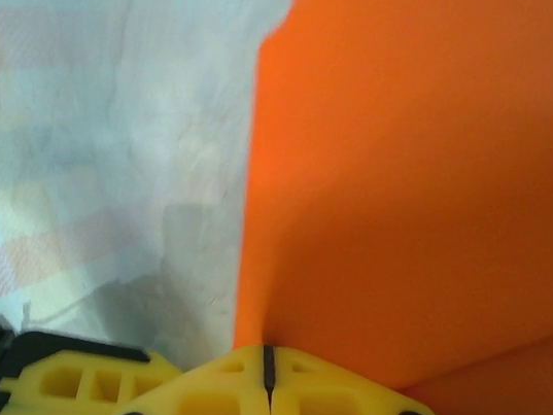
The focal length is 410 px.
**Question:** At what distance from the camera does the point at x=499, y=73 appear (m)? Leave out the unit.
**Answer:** 0.046

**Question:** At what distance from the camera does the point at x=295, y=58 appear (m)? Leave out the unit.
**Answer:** 0.064

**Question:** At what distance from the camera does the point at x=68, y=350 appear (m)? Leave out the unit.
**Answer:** 0.119

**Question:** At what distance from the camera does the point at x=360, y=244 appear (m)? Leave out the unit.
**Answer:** 0.066

